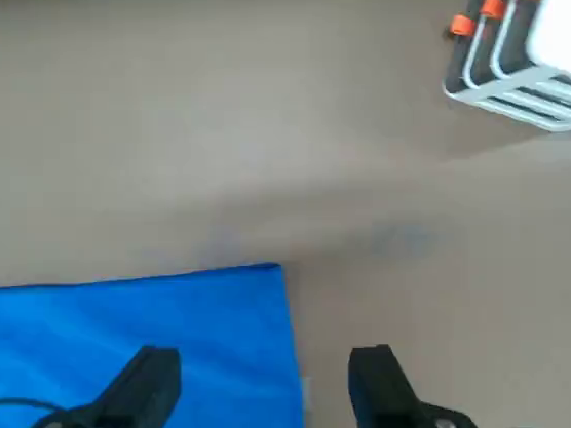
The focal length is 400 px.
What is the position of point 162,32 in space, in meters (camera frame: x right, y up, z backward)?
(-0.133, 0.197, -0.438)

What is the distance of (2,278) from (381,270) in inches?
17.34

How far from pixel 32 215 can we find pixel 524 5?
0.530 meters

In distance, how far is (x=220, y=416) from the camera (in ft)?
1.575

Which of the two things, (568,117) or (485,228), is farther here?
(485,228)

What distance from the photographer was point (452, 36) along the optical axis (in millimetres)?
458

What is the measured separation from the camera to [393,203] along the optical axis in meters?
0.474

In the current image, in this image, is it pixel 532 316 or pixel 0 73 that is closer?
pixel 0 73

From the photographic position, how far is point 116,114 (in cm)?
44.4

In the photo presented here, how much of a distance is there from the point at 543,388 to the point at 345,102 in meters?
0.459

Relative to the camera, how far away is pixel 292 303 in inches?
18.78

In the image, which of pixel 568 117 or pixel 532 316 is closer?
pixel 568 117

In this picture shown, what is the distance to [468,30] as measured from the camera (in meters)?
0.421

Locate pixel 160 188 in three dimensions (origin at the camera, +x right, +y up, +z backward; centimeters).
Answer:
(-14.2, 2.9, -45.5)

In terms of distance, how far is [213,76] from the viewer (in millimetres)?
446

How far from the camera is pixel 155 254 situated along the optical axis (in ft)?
1.513

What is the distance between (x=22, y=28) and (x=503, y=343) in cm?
67.4

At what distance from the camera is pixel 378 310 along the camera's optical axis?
48.5 centimetres

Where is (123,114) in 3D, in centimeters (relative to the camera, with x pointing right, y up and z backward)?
(-17.9, 11.0, -44.4)

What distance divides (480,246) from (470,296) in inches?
2.51

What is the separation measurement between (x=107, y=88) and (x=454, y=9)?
0.399 metres
